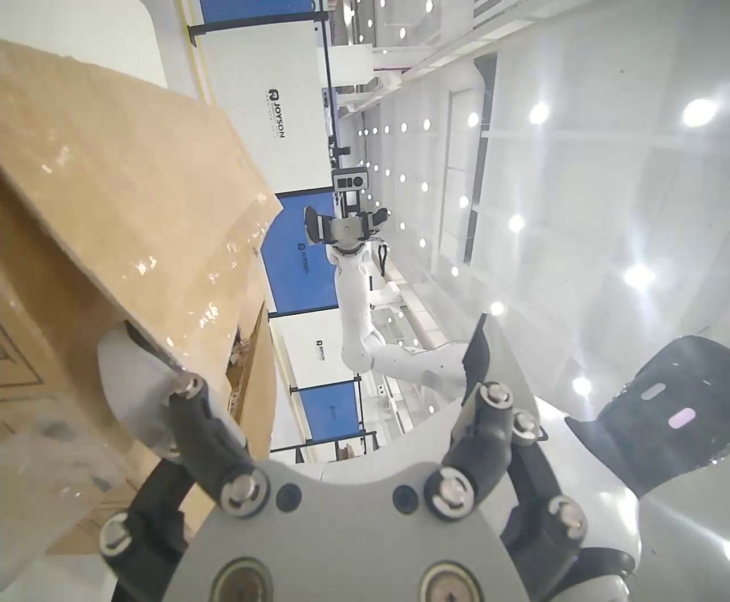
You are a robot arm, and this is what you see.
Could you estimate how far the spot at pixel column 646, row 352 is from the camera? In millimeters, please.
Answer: Its depth is about 3155mm.
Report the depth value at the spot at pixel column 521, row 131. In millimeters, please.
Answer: It's 3841mm away.
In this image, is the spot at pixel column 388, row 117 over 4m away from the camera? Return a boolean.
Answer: True
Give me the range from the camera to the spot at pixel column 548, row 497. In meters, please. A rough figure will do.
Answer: Roughly 0.07m.
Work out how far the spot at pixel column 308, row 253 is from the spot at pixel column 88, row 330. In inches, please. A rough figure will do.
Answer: Best guess: 125in.
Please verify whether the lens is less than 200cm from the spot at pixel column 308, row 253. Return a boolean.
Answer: False
